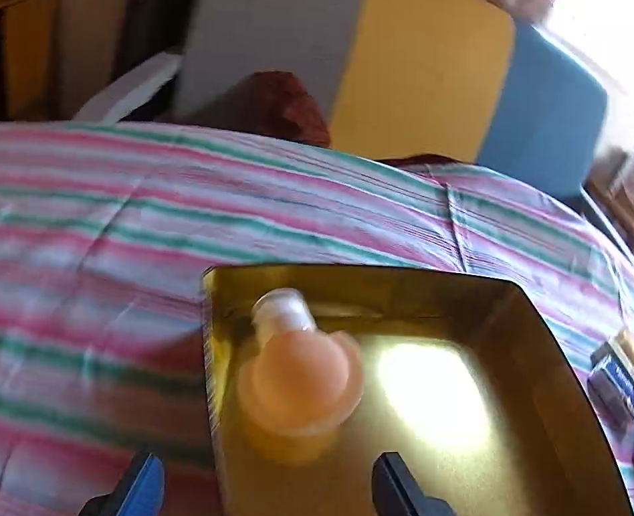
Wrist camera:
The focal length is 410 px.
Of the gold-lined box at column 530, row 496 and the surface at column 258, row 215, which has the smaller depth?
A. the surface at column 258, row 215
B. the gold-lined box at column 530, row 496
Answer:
B
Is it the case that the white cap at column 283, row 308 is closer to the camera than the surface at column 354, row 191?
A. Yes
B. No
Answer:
A
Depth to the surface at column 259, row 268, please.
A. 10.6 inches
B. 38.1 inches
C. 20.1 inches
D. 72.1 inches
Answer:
A
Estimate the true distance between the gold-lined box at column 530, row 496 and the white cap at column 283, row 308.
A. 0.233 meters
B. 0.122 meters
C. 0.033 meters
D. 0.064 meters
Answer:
A
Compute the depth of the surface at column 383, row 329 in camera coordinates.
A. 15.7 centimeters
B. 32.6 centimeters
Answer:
B
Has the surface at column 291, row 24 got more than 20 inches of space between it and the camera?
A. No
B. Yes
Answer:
B
